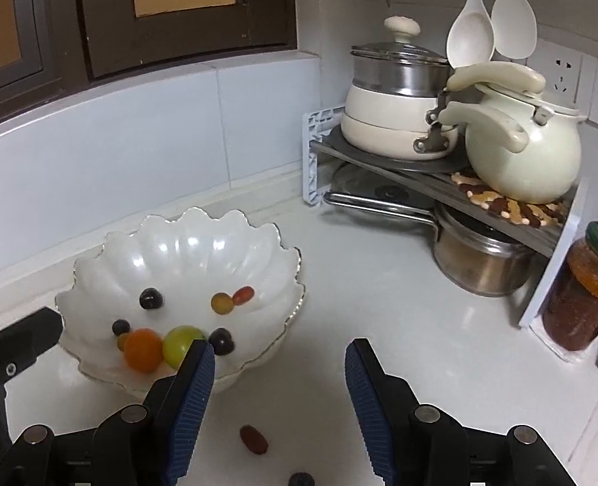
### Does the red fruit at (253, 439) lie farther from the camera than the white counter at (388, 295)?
no

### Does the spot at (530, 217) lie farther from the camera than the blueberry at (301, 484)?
yes

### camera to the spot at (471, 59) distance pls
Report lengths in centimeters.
35.8 cm

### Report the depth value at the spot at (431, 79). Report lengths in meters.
0.388 m

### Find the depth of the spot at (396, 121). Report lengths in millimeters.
412 mm

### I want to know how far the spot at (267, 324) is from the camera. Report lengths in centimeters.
36.5 cm

